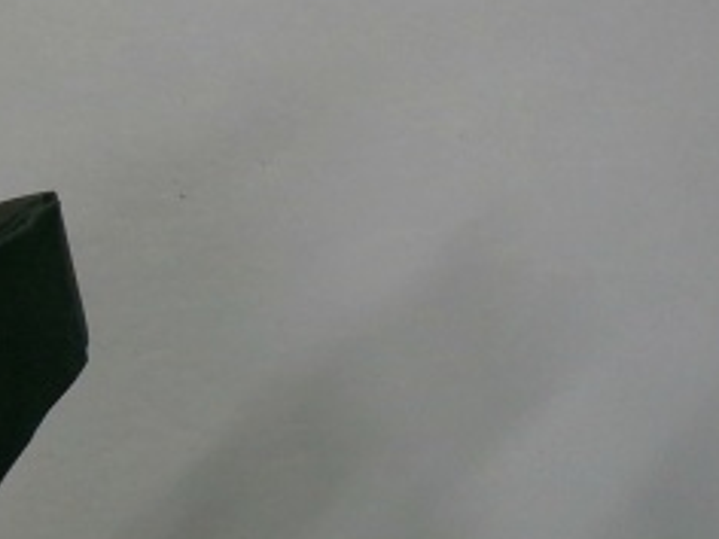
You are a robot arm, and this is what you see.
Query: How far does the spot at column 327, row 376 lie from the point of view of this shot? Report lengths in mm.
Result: ~155 millimeters
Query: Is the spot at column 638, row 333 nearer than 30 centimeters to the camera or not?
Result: yes
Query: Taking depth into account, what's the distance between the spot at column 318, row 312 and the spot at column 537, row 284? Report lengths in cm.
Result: ~6 centimeters
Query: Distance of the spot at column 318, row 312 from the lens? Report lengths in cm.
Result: ~16 centimeters
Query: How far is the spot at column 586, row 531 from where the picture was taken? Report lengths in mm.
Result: ~143 millimeters
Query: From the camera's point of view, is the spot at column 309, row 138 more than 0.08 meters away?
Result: yes
